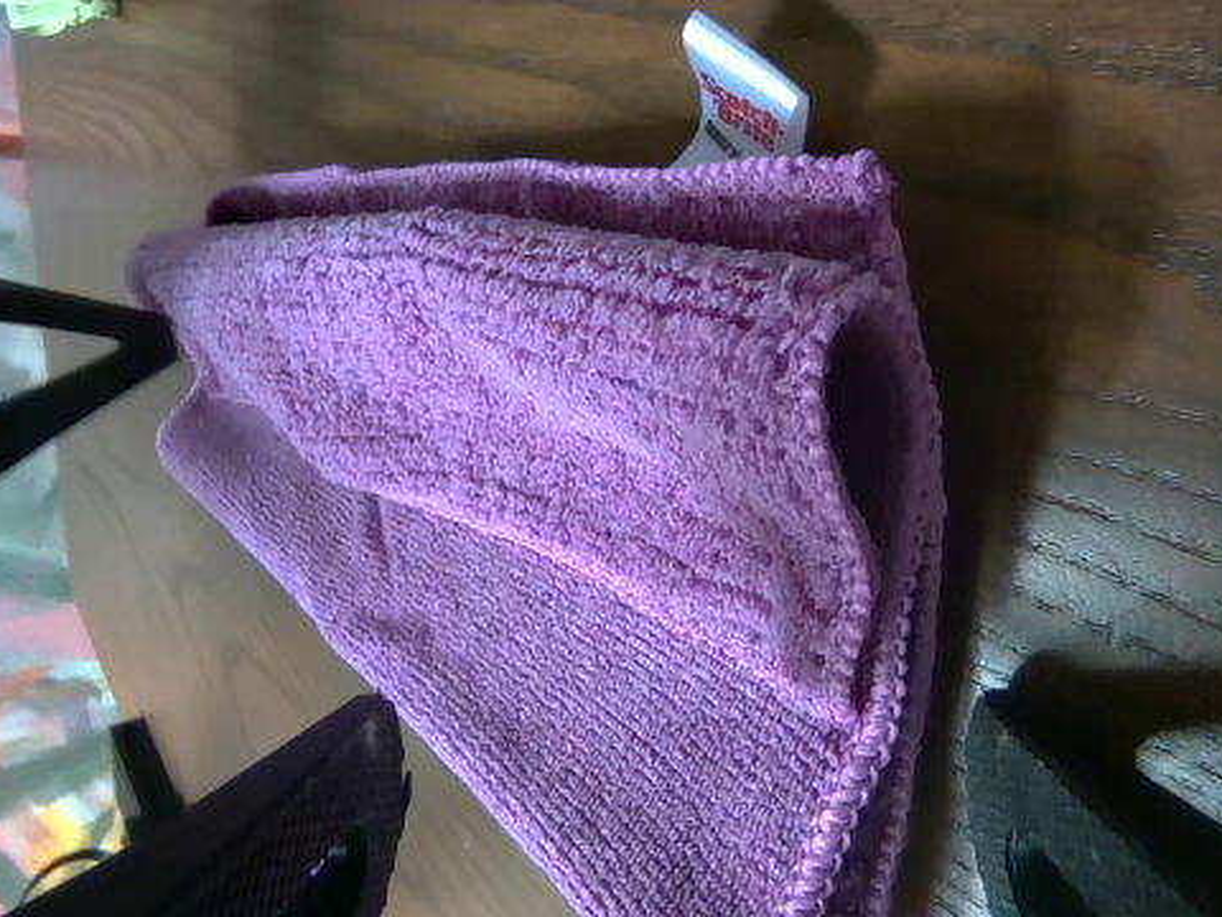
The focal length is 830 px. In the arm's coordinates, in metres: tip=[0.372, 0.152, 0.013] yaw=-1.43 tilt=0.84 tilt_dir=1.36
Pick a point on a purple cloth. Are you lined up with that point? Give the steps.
Purple cloth: pixel (551, 431)
Spot straight below the gripper: (783, 705)
Offset right in the picture: about -0.044 m
Offset up in the picture: about 0.031 m
Picture right, in the arm's axes = (cos(yaw), sin(yaw)) = (cos(-1.43), sin(-1.43)) = (0.140, -0.990)
Picture up, in the arm's axes = (-sin(yaw), cos(yaw)) = (0.990, 0.140)
Move = offset right * picture right + offset up * picture up = -0.044 * (0.140, -0.990) + 0.031 * (0.990, 0.140) = (0.025, 0.048) m
New position = tip + move = (0.372, 0.152) + (0.025, 0.048) = (0.397, 0.200) m
Distance to move = sqrt(0.025^2 + 0.048^2) = 0.054 m
Lined up (within 0.02 m)? 0.054 >= 0.02, so no
